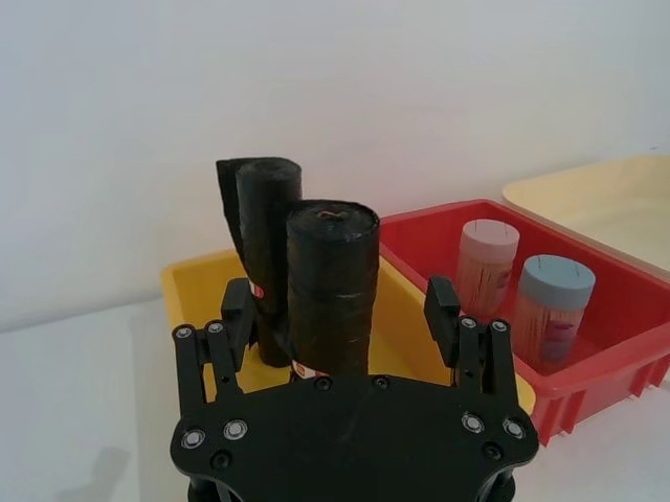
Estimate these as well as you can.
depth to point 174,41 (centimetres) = 34.8
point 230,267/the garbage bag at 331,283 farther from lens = point 230,267
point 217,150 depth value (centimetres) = 40.1
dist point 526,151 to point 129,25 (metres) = 0.500
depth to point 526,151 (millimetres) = 576
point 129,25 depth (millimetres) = 330
